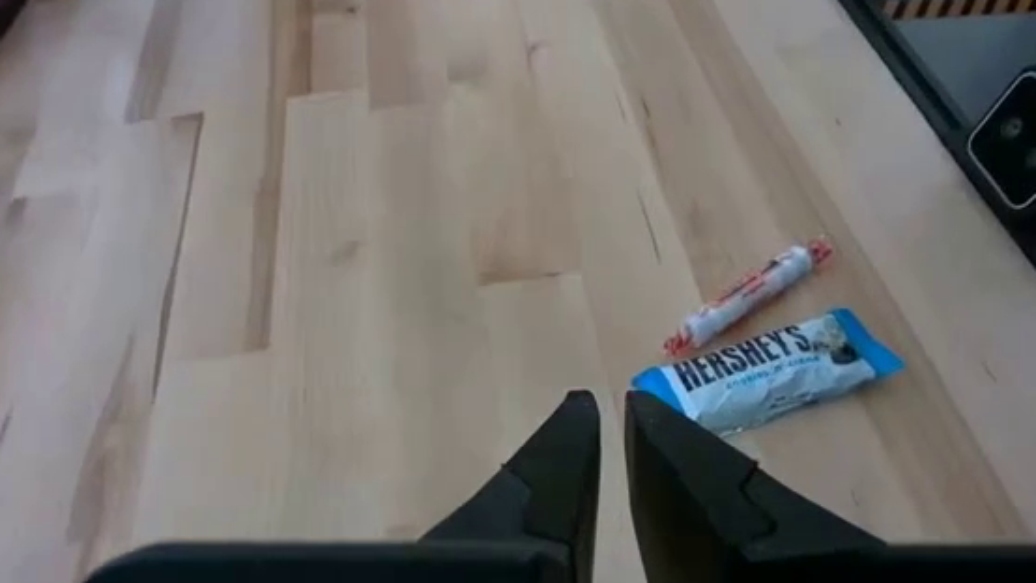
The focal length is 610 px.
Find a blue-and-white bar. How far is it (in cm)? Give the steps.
Pixel: (771, 365)
Opposite edges: (755, 336), (780, 416)
Span in pixels = √((780 - 755)² + (416 - 336)²) = 84 px
True span ≈ 3.0 cm
Distance = focal length × true span / span in pixels = 610 × 3.0 / 84 = 21.8 cm
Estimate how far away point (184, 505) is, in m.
0.212
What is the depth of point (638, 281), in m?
0.255
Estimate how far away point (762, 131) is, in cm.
29.8
